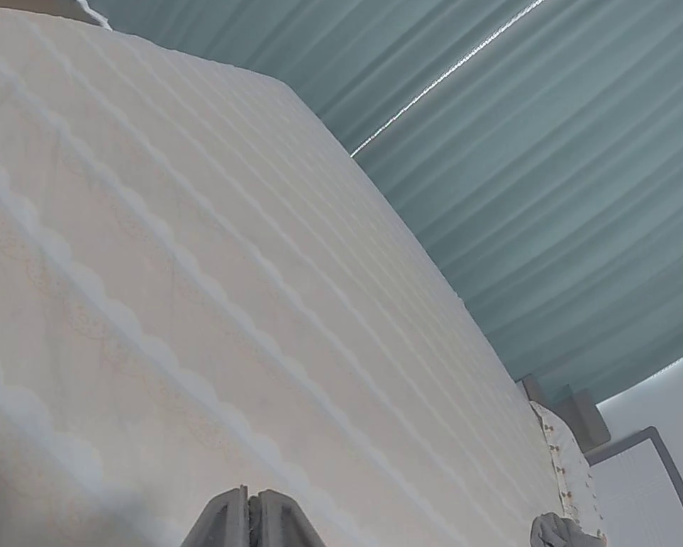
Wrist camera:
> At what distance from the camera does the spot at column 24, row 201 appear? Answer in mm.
Roughly 159 mm from the viewpoint.
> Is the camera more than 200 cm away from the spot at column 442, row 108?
no
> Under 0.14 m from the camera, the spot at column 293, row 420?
no
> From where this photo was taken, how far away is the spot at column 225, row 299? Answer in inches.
Maybe 10.2 in.
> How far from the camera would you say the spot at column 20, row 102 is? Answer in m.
It's roughly 0.191 m from the lens.
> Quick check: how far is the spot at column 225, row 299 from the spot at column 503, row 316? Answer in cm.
approx 160.7 cm
